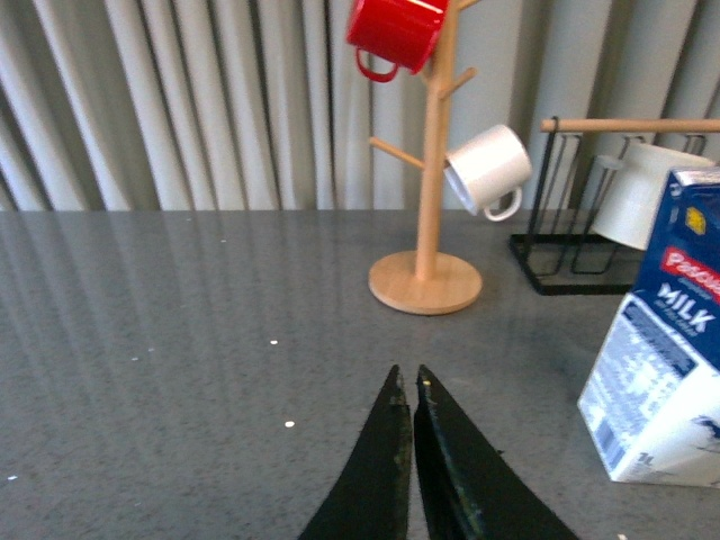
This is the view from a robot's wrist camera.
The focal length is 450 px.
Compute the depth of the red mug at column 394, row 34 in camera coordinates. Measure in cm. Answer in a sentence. Measured from the camera, the red mug at column 394, row 34 is 35.4 cm away.
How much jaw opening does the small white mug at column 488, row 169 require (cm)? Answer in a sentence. For the small white mug at column 488, row 169, the width is 7.8 cm.
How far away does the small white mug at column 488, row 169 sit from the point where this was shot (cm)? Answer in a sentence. From the lens, the small white mug at column 488, row 169 is about 42.7 cm away.
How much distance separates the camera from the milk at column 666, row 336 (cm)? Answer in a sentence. Measured from the camera, the milk at column 666, row 336 is 26.7 cm away.
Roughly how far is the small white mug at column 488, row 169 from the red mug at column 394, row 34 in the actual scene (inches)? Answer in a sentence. The 3D distance between the small white mug at column 488, row 169 and the red mug at column 394, row 34 comes to 5.9 in.
